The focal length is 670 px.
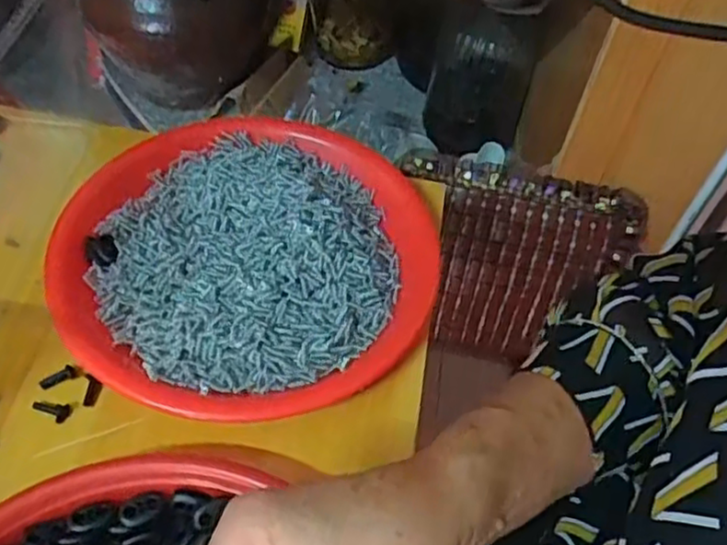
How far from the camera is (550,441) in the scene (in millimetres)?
271

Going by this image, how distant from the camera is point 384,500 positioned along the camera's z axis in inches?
8.77

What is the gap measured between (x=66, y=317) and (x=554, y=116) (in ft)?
3.001

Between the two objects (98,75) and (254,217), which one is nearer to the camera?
(254,217)

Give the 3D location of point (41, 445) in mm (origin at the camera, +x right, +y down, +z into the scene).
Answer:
(-167, 89, 349)

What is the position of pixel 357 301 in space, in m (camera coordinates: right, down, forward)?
(-0.004, 0.017, 0.397)

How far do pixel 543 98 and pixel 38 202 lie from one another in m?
0.829

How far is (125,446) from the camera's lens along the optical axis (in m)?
0.354

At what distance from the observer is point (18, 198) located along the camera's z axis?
17.55 inches

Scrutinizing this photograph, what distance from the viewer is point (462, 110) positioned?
1.111 m

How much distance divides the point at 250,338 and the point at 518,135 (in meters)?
0.898

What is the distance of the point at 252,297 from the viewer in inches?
15.15

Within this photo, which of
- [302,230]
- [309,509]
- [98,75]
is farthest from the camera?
[98,75]

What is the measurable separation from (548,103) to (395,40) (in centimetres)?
31.2

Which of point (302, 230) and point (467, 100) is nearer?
point (302, 230)

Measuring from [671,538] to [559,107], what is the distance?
95.4 cm

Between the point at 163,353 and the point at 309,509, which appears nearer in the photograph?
the point at 309,509

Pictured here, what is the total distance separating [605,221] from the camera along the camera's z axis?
0.839 meters

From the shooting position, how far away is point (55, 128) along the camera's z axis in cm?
48.6

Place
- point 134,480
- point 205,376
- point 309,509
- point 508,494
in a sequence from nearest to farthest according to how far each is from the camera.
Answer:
point 309,509
point 508,494
point 134,480
point 205,376

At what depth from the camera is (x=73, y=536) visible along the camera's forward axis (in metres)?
0.308

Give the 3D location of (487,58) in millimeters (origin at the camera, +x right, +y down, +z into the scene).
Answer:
(197, -341, 1072)

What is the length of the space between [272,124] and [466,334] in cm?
55.7
